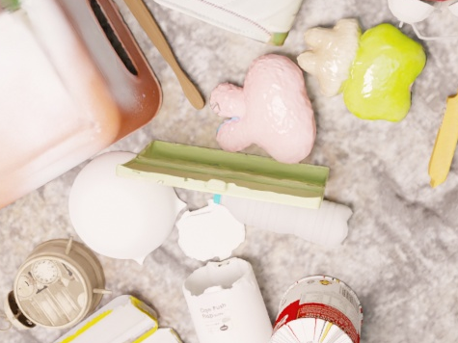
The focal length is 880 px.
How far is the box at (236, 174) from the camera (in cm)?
83.4
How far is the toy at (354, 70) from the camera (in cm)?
83.5
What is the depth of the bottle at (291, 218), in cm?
87.9
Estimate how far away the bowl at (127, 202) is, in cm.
90.6
